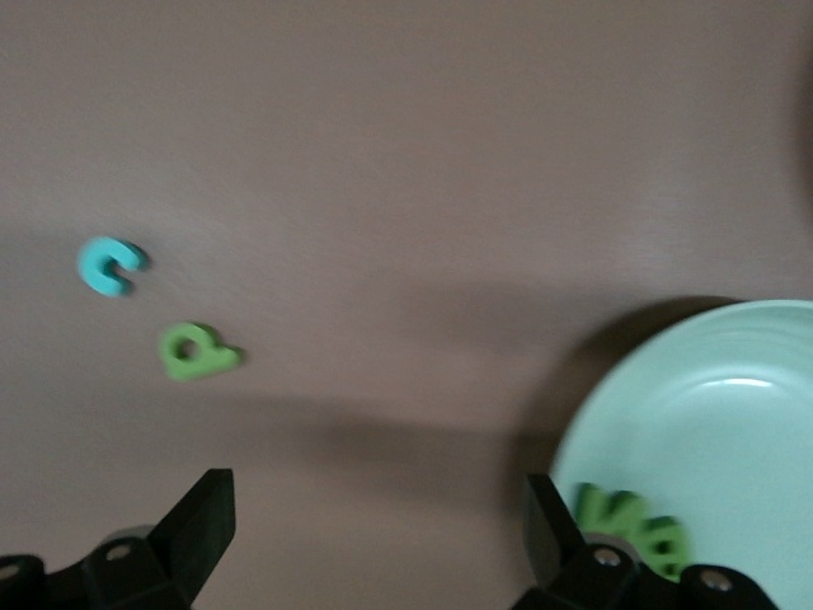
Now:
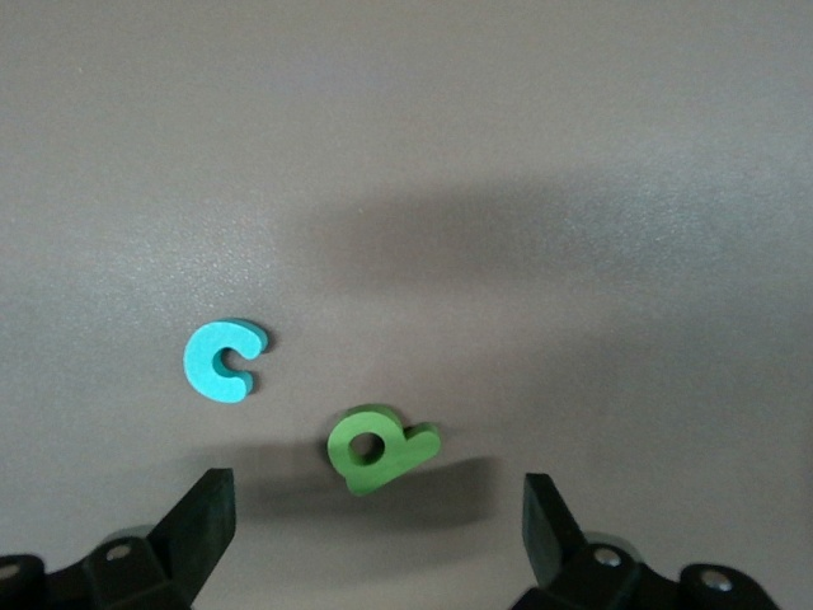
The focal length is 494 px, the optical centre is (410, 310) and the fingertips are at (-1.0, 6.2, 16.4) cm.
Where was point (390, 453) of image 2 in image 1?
[202, 358]
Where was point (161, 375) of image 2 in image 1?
[63, 263]
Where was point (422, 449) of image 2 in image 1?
[226, 361]
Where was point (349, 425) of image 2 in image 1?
[177, 331]
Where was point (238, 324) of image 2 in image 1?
[123, 244]
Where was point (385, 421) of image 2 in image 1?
[204, 335]
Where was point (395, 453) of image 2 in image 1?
[206, 358]
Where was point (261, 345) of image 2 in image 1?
[137, 263]
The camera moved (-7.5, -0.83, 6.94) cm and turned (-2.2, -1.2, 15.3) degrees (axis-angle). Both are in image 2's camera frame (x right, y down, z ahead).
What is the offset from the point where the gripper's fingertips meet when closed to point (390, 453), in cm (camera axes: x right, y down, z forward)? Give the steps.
Match in image 1: (202, 358)
Lens distortion: small
Without the rotation = (202, 358) rotated by (2.2, 1.2, -15.3) degrees = (232, 390)
Parallax in x = 232 - 390 = -158 px
Pixels from centre = 232 - 410 = -178 px
Depth = (focal length · move right - pixels from centre · move ahead) / parallax = (494 · (-7.5) - (-178) · 6.94) / (-158) = (-3705 - (-1235.32)) / (-158) = -2469.68 / (-158) = 15.6 cm
Right of the camera = (x - centre x) · depth / focal length = (390 - 410) · 15.6 / 494 = -0.6 cm
Down from the camera = (y - centre y) · depth / focal length = (453 - 310) · 15.6 / 494 = 4.5 cm
From the fingertips = (right, down, depth) - fingertips = (-0.6, 4.5, 15.6) - (-1.0, 6.2, 16.4) = (0.4, -1.7, -0.8) cm
Between the fingers? maybe
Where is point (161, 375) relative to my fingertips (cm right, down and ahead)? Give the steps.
Match in image 1: (63, 263)
Lens distortion: small
Without the rotation = (63, 263) rotated by (2.2, 1.2, -15.3) degrees = (75, 336)
Parallax in x = 75 - 161 = -86 px
Pixels from centre = 75 - 410 = -335 px
Depth = (focal length · move right - pixels from centre · move ahead) / parallax = (494 · (-7.5) - (-335) · 6.94) / (-86) = (-3705 - (-2324.9)) / (-86) = -1380.1 / (-86) = 16.0 cm
Right of the camera = (x - centre x) · depth / focal length = (161 - 410) · 16.0 / 494 = -8.1 cm
Down from the camera = (y - centre y) · depth / focal length = (375 - 310) · 16.0 / 494 = 2.1 cm
From the fingertips = (right, down, depth) - fingertips = (-8.1, 2.1, 16.0) - (-1.0, 6.2, 16.4) = (-7.1, -4.1, -0.4) cm
Between the fingers? no
